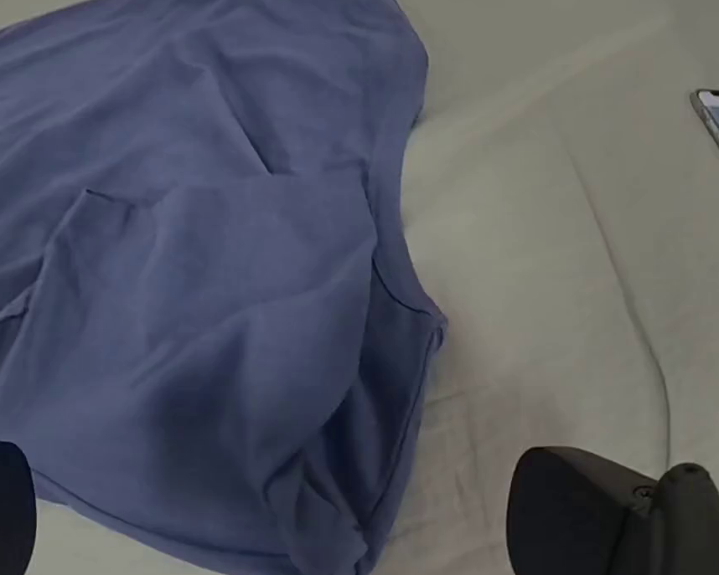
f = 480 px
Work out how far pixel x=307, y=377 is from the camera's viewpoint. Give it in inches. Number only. 7.5
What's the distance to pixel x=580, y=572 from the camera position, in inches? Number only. 3.2
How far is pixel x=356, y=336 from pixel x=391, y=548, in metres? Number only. 0.088
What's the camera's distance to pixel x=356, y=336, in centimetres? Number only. 20.1
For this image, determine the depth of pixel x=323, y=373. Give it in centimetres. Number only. 19.2
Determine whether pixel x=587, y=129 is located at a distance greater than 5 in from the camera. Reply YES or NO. YES
